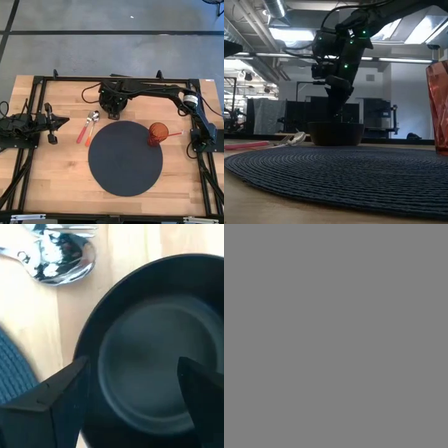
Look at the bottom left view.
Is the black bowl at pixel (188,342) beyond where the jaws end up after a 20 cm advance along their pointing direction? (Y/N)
N.

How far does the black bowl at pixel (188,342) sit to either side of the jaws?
Right by 2.6 in.

